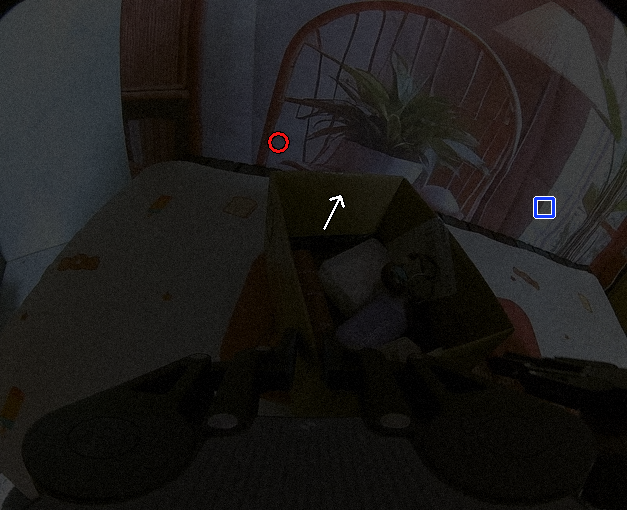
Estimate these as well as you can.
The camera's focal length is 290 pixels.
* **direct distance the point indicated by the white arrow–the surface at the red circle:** 234 mm.
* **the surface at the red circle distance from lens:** 468 mm.
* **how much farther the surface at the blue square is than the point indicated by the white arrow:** 122 mm.
